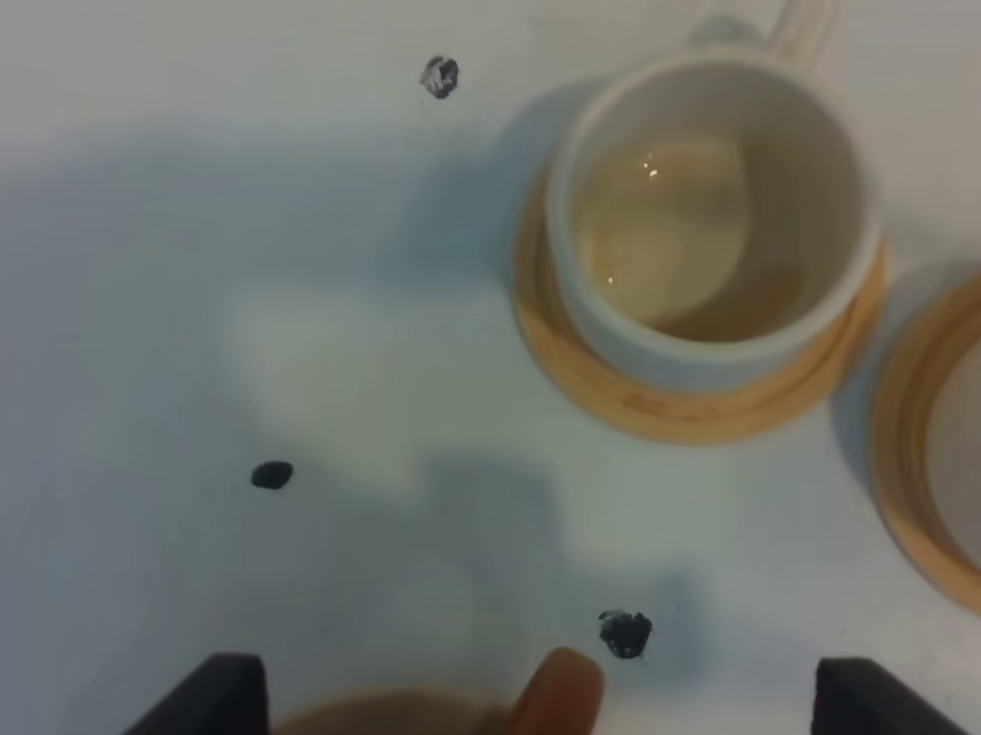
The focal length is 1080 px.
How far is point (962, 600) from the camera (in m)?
0.207
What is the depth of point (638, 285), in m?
0.213
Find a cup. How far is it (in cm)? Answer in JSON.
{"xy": [752, 248], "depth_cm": 21.2}
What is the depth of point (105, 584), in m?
0.222
